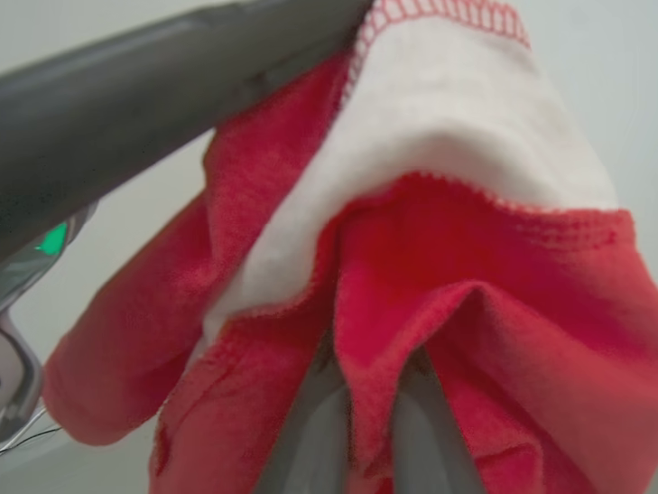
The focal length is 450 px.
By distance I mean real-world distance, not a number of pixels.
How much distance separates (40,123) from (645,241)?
633 mm

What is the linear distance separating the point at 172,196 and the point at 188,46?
26.37 inches

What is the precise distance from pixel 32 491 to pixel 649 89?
92.2 cm

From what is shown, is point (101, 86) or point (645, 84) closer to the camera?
point (101, 86)

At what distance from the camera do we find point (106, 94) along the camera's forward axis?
0.074 m

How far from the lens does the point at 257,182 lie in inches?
3.61

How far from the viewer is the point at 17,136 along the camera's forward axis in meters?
0.072

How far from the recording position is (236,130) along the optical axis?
0.089 m

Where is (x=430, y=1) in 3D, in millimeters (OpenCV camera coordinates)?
(19, -45, 84)

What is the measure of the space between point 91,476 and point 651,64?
872 millimetres

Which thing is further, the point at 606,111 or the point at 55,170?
the point at 606,111

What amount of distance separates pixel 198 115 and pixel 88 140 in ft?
0.055

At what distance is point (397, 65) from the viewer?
0.081m

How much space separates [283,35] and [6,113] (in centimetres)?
4.4

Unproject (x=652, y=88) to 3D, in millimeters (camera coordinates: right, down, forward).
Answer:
(364, -182, 470)

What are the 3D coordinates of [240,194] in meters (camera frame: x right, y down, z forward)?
(-0.017, -0.011, 0.091)

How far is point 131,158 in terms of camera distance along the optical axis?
0.078 m

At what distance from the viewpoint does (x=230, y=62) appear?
0.260 feet

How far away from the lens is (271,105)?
0.294 feet

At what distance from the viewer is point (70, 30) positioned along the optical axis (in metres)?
0.605

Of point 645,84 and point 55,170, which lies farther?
point 645,84
